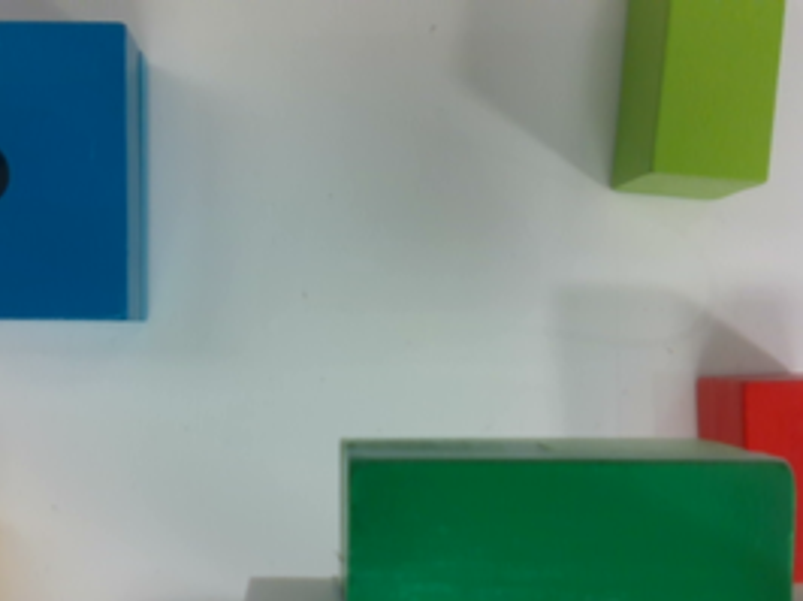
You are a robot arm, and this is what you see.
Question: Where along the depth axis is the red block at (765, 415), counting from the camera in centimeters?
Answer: 22.6 cm

